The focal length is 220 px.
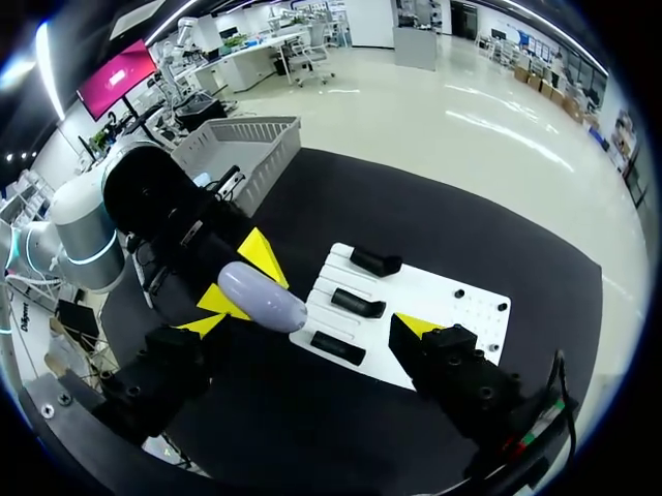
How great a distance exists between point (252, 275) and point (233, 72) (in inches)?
147.07

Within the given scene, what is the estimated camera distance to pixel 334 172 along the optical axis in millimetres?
403

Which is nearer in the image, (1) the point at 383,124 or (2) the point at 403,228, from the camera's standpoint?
(2) the point at 403,228

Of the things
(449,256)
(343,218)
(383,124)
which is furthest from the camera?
(383,124)

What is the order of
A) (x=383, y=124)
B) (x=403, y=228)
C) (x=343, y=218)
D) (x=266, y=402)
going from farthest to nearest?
(x=383, y=124), (x=343, y=218), (x=403, y=228), (x=266, y=402)

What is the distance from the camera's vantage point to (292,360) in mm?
256

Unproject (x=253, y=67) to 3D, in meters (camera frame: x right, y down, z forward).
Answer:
(-1.034, -2.779, 2.559)

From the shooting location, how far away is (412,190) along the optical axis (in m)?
0.351

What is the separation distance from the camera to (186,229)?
15.3 cm

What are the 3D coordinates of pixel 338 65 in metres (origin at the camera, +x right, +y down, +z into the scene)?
(0.321, -2.840, 2.677)

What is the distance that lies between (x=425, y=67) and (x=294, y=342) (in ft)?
12.692

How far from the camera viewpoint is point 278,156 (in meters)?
0.395

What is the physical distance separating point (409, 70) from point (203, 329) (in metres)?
3.647

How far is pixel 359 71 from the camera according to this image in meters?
2.407

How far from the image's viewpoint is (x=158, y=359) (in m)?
0.048

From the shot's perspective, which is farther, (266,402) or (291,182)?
(291,182)

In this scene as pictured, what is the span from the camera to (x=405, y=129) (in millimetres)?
1551

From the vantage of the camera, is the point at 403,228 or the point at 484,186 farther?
the point at 484,186

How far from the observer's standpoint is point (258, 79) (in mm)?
2761

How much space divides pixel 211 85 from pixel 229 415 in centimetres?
422.5

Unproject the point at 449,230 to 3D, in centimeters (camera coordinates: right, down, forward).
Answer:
(20.5, -1.7, 30.1)

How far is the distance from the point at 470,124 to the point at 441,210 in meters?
1.999

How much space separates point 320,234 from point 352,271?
3.18 inches
